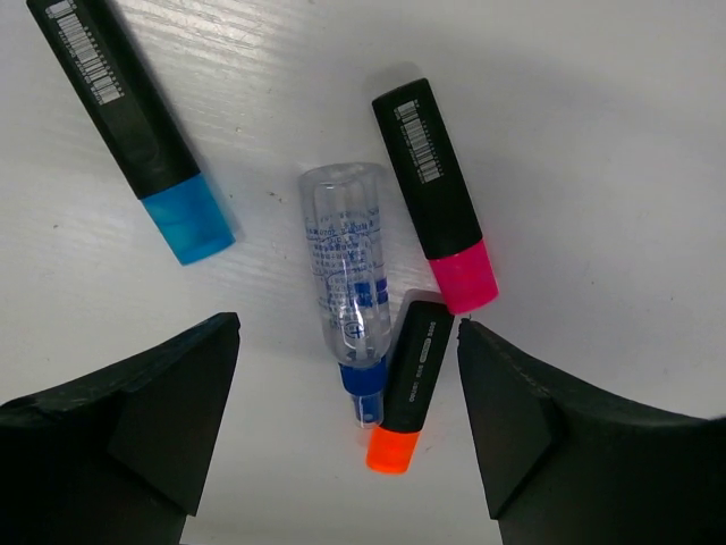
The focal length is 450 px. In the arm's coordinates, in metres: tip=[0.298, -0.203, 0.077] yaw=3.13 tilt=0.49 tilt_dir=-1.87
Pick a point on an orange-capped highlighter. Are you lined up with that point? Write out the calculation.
Orange-capped highlighter: at (422, 343)
Where the gripper would land: (334, 278)
Offset right in the picture ≈ 0.044 m
Offset up in the picture ≈ -0.042 m
Picture right, in the arm's axes = (cos(yaw), sin(yaw)) = (cos(3.13), sin(3.13)) = (-1.000, 0.012)
Picture up, in the arm's axes = (-sin(yaw), cos(yaw)) = (-0.012, -1.000)
Move = offset right · picture right + offset up · picture up = 0.044 · (-1.000, 0.012) + (-0.042) · (-0.012, -1.000) = (-0.043, 0.043) m
New position = tip + move = (0.298, -0.203) + (-0.043, 0.043) = (0.255, -0.160) m
Distance to move = √((-0.043)² + 0.043²) = 0.061 m
Lined up (within 0.02 m)? 0.061 ≥ 0.02, so no
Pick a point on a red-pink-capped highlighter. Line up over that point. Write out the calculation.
Red-pink-capped highlighter: at (414, 133)
Where the gripper would land: (334, 278)
Offset right in the picture ≈ 0.034 m
Offset up in the picture ≈ 0.056 m
Picture right, in the arm's axes = (cos(yaw), sin(yaw)) = (cos(3.13), sin(3.13)) = (-1.000, 0.012)
Picture up, in the arm's axes = (-sin(yaw), cos(yaw)) = (-0.012, -1.000)
Move = offset right · picture right + offset up · picture up = 0.034 · (-1.000, 0.012) + 0.056 · (-0.012, -1.000) = (-0.035, -0.056) m
New position = tip + move = (0.298, -0.203) + (-0.035, -0.056) = (0.263, -0.259) m
Distance to move = √((-0.035)² + (-0.056)²) = 0.066 m
Lined up already (within 0.02 m)? 0.066 ≥ 0.02, so no
